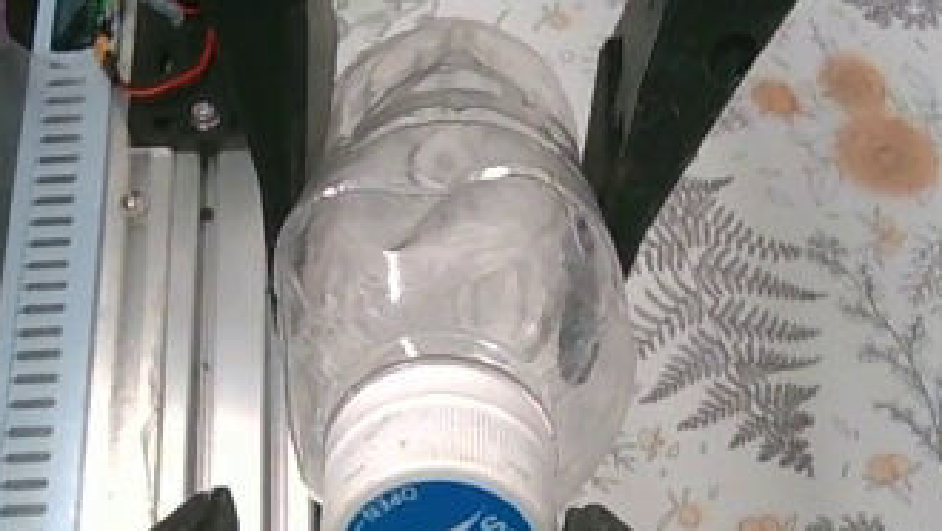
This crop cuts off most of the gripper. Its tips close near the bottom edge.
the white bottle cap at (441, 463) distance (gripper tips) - 2cm
